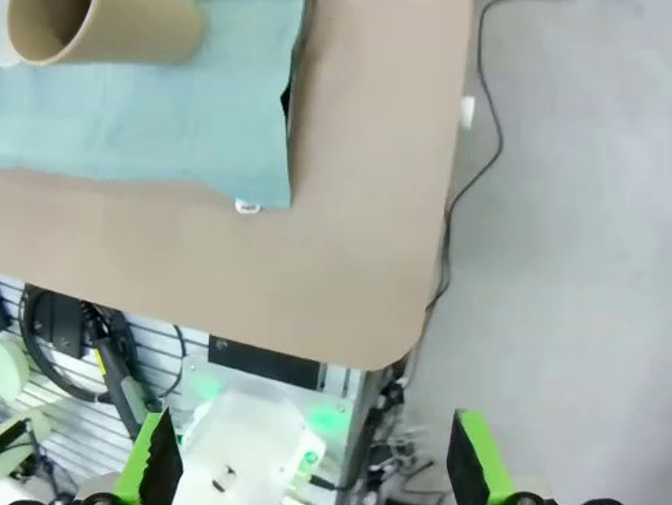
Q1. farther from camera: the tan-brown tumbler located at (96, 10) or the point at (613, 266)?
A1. point at (613, 266)

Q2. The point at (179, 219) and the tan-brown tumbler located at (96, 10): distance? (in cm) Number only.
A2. 23.1

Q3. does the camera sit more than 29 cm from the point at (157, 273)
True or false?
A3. true

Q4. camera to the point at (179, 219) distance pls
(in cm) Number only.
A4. 44.8

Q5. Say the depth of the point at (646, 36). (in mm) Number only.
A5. 1026

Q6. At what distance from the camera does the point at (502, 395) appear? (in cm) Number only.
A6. 134.2

